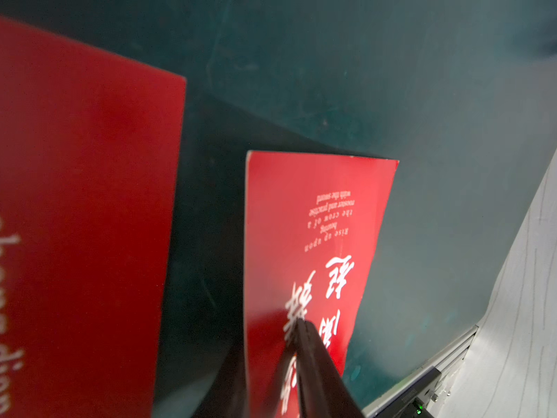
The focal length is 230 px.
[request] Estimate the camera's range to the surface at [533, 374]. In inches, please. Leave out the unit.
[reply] 16.2
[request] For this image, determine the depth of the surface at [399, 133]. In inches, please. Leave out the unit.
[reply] 4.4
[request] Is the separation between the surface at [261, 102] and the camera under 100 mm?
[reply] yes
